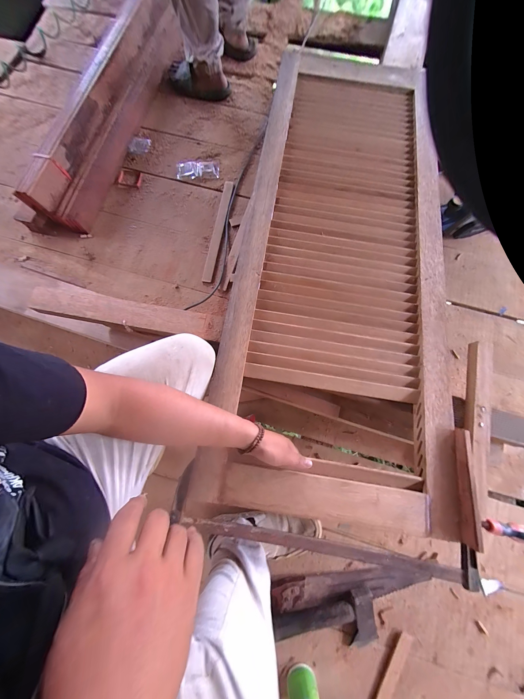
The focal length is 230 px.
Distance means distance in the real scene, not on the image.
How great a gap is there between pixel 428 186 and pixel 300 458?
0.767 m

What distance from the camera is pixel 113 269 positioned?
736 mm

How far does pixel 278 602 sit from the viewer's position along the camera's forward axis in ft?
1.746

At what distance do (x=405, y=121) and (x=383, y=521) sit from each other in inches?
42.08

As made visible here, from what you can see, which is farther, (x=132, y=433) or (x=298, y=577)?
(x=298, y=577)

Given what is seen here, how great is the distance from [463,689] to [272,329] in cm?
91.5

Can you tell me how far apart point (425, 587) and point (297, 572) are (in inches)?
12.35

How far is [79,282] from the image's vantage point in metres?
0.721

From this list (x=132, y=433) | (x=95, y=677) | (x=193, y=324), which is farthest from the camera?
(x=193, y=324)

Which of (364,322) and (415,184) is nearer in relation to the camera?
(364,322)

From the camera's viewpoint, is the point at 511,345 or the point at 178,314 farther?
the point at 511,345

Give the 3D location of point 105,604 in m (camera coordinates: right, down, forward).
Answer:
(-0.103, 0.168, 0.151)

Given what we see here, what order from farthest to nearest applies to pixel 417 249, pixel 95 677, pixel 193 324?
pixel 417 249 > pixel 193 324 > pixel 95 677

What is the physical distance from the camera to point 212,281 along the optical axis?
0.733 meters

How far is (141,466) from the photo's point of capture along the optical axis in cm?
38.1

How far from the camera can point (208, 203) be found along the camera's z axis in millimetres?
792

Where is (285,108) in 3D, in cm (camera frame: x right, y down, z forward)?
(7.0, -70.5, 67.3)

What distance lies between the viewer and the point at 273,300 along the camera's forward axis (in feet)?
1.763

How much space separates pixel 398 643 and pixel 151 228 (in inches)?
51.52

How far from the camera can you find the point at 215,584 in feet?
1.181

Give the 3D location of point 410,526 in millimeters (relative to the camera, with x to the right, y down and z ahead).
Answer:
(267, 319, 413)

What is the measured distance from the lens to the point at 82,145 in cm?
73.2

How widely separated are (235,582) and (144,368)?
14.63 inches
